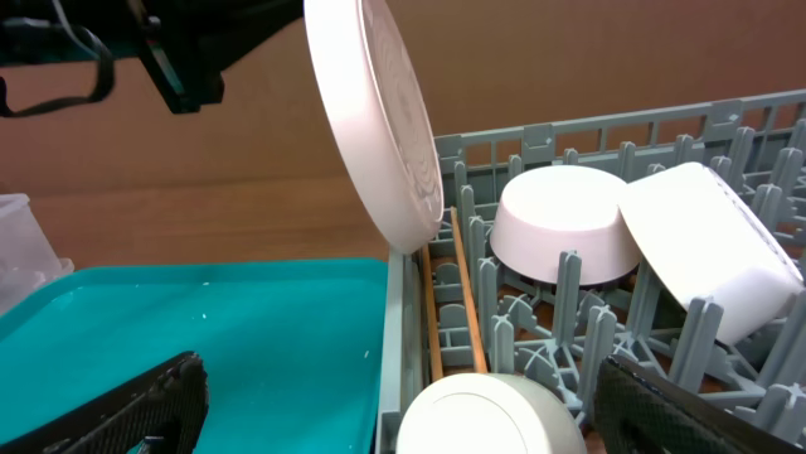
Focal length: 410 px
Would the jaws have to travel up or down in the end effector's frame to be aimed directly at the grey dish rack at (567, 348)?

Down

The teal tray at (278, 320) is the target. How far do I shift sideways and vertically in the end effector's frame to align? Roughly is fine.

Left by 11 cm, down by 16 cm

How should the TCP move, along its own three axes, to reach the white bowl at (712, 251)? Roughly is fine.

Right by 17 cm, down by 3 cm, forward by 12 cm

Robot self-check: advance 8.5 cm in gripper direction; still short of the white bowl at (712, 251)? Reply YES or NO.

YES

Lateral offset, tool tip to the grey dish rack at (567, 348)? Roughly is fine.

Right by 11 cm

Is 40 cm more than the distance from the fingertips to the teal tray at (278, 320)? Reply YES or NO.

YES

